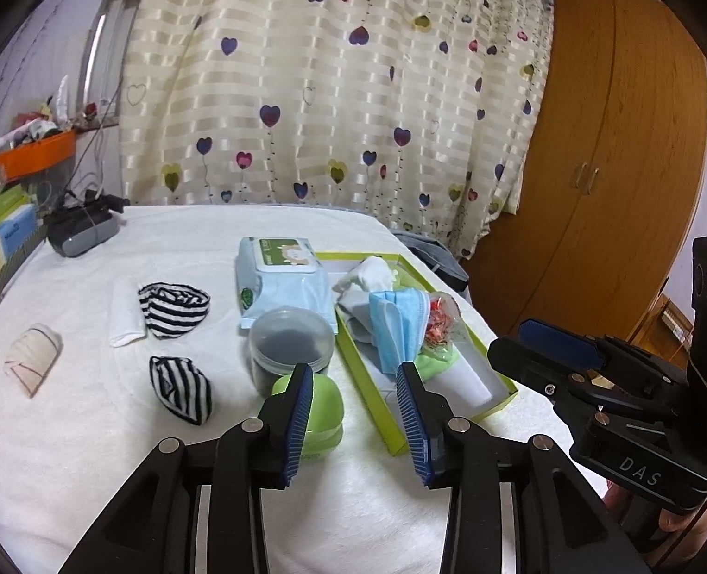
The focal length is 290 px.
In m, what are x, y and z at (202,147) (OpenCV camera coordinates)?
(-0.371, -0.347, 0.574)

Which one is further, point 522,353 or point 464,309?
point 464,309

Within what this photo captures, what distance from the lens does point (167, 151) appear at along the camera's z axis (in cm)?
53.0

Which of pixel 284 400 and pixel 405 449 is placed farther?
pixel 405 449

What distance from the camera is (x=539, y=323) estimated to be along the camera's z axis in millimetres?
147

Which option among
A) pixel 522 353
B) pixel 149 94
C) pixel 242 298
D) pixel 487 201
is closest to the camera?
pixel 522 353

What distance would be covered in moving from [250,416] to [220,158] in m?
0.653

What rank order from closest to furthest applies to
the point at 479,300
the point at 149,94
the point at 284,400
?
the point at 284,400 → the point at 149,94 → the point at 479,300

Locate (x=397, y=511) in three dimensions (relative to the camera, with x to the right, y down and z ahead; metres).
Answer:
(0.034, 0.170, 0.165)

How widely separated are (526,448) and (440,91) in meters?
0.985

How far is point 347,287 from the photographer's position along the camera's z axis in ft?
1.164

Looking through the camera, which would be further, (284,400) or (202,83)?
(202,83)

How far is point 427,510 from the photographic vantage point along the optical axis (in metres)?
0.168

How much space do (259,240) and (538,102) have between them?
110.2 cm

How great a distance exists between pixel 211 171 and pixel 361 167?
0.430 m

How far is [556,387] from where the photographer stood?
0.094 m

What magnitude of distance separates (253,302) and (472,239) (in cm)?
97.9

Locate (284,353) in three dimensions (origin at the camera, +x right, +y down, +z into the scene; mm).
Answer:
(-52, 49, 204)

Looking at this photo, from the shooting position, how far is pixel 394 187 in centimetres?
94.4

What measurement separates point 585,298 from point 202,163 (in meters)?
1.201

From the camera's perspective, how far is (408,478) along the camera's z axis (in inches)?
7.52

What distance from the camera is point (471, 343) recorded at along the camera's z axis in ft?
1.045

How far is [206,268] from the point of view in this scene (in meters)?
0.362
